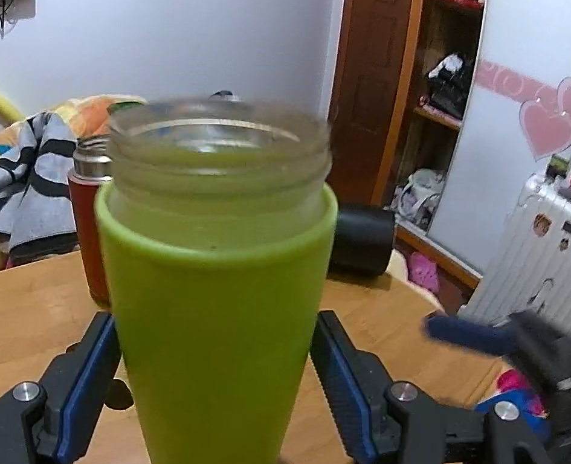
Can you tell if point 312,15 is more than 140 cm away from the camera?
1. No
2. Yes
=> 2
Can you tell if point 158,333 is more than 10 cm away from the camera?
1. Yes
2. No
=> 2
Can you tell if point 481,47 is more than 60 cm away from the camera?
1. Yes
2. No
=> 1
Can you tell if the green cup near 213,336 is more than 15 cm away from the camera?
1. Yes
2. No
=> 2
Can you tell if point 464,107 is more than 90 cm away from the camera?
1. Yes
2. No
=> 1
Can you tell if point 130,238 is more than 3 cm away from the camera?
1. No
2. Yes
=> 2
